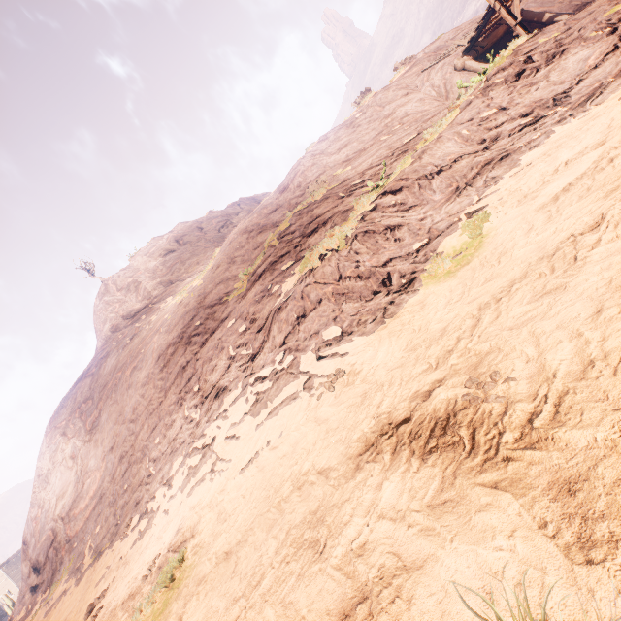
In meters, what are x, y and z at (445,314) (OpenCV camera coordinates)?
(1.89, 0.06, 4.34)

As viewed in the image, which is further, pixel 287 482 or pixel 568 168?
pixel 568 168

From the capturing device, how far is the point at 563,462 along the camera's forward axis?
4.69ft

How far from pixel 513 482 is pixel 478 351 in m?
1.47

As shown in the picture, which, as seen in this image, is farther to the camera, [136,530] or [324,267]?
[136,530]

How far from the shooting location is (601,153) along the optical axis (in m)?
4.29

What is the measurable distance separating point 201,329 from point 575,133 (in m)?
13.0

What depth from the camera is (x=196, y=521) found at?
5746mm

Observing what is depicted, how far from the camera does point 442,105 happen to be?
13.6m

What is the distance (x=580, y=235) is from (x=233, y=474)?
6166 mm

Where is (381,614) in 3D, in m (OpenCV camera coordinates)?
(0.35, 1.50, 1.53)

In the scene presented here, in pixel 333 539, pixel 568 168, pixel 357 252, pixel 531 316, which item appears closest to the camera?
pixel 333 539

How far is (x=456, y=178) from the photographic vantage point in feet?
23.4

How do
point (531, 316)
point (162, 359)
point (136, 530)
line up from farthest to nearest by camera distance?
point (162, 359) > point (136, 530) > point (531, 316)

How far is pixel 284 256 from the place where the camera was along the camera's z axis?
11.0 metres

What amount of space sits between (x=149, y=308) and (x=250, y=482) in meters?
26.3

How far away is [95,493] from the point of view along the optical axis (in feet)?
54.4

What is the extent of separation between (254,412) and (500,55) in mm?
12065

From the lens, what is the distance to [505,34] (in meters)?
15.8

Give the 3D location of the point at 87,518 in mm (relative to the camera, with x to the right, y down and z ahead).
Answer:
(-11486, 10735, 16016)

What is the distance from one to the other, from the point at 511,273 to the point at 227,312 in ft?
34.0

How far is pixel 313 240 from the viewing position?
34.2 feet

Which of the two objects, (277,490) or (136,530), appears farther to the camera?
(136,530)
